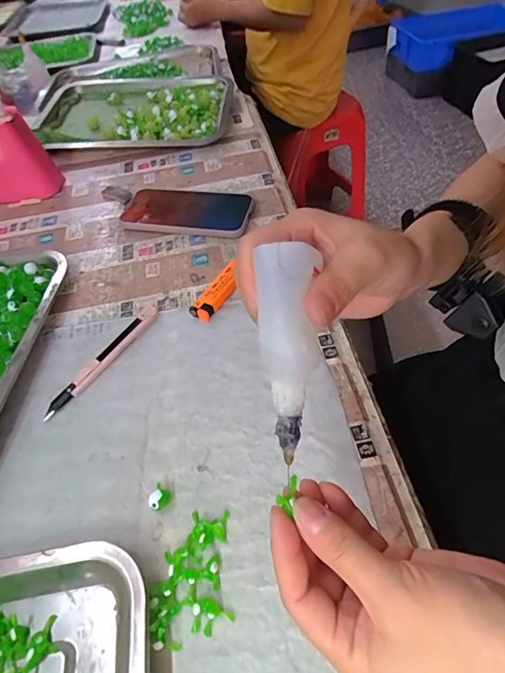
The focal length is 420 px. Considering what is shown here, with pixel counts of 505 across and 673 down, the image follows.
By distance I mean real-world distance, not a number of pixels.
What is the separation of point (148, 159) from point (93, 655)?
1.967ft

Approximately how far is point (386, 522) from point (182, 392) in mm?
192

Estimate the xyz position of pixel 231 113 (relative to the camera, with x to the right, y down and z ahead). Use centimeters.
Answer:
(-3.4, -36.3, 67.8)

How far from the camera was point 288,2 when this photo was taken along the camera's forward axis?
36.19 inches

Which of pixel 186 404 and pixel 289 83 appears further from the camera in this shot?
pixel 289 83

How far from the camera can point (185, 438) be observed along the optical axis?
1.119ft

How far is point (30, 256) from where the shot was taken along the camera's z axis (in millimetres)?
506

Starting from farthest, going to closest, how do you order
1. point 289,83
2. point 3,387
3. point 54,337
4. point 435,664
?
1. point 289,83
2. point 54,337
3. point 3,387
4. point 435,664

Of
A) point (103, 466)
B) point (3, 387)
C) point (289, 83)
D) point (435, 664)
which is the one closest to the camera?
point (435, 664)

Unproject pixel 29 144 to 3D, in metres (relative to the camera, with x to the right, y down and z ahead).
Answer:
(-0.312, -0.269, 0.581)

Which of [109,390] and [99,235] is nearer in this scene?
[109,390]

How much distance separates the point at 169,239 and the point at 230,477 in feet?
1.014

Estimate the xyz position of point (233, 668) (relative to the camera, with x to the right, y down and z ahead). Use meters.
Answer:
(-0.011, 0.196, 0.245)

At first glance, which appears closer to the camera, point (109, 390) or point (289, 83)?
point (109, 390)

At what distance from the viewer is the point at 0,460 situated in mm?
348

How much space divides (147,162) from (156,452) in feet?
1.539

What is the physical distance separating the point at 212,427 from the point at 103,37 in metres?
1.137

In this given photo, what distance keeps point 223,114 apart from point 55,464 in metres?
0.576

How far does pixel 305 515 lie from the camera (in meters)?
0.192

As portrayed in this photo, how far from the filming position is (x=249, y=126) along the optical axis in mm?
673

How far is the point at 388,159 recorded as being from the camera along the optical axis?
2135 mm

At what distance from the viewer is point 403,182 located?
1.965m

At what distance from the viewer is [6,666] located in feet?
0.838
